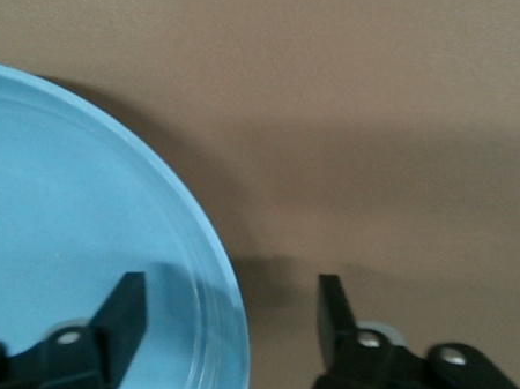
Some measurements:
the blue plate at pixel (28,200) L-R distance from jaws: Left 3.0 in.
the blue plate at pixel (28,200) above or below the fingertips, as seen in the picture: Above.
